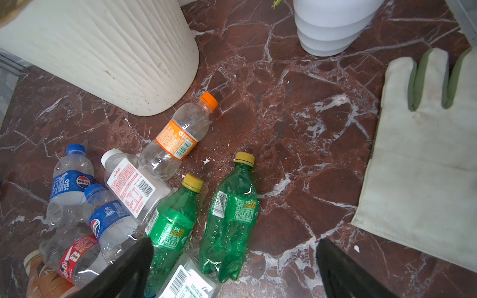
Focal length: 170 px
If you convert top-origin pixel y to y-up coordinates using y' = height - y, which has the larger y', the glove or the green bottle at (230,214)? the glove
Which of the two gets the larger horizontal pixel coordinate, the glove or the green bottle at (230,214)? the glove
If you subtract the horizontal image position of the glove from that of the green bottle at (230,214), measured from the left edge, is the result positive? no
